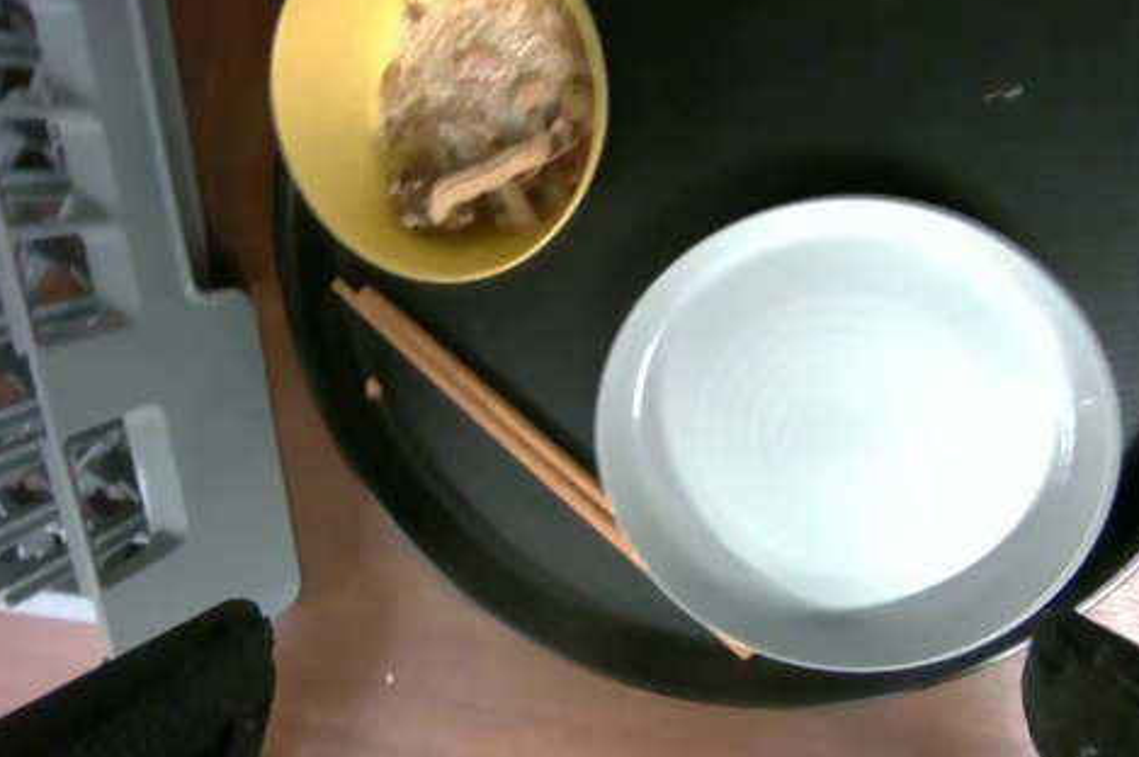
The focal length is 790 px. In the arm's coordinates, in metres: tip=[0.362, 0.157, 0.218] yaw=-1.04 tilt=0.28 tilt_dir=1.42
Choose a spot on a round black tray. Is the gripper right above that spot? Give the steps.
Round black tray: pixel (999, 69)
Spot straight below the gripper: (771, 310)
Gap right in the image ~ 0.072 m
Gap up in the image ~ 0.087 m
Image right, in the arm's axes = (cos(yaw), sin(yaw)) = (cos(-1.04), sin(-1.04)) = (0.506, -0.862)
Image up, in the arm's axes = (-sin(yaw), cos(yaw)) = (0.862, 0.506)
Move = gap right * image right + gap up * image up = 0.072 * (0.506, -0.862) + 0.087 * (0.862, 0.506) = (0.111, -0.018) m
New position = tip + move = (0.362, 0.157) + (0.111, -0.018) = (0.473, 0.139) m
Length of the move = sqrt(0.111**2 + (-0.018)**2) = 0.112 m
Lined up (within 0.02 m)? 0.112 >= 0.02, so no
